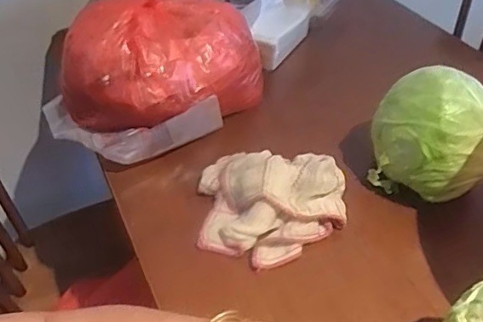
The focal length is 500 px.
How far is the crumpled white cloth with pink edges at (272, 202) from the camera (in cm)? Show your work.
Opposite edges: (197, 190), (345, 190)
Actual size: about 15.0 cm
Size in the image = 345 - 197 = 148 px
Distance = focal length * actual size / size in the image = 500 * 15.0 / 148 = 50.7 cm
